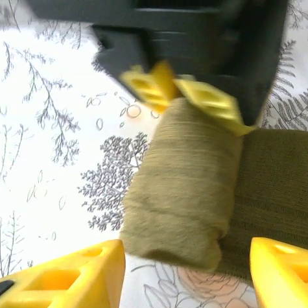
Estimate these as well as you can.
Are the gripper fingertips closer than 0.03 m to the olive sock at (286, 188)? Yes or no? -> No
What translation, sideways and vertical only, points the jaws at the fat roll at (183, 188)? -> 0.002 m left, then 0.017 m up
